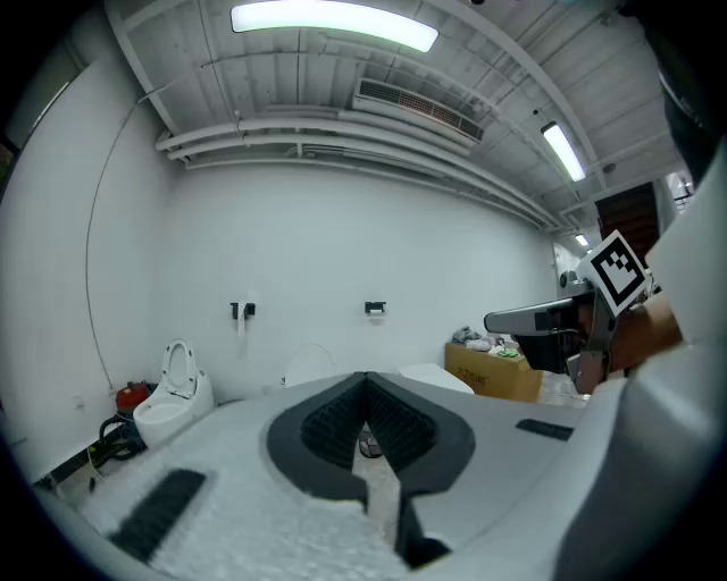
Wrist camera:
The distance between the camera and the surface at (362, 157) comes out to 1.58 meters.
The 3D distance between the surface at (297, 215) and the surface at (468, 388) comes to 2.05 meters.
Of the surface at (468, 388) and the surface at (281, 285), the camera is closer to the surface at (468, 388).
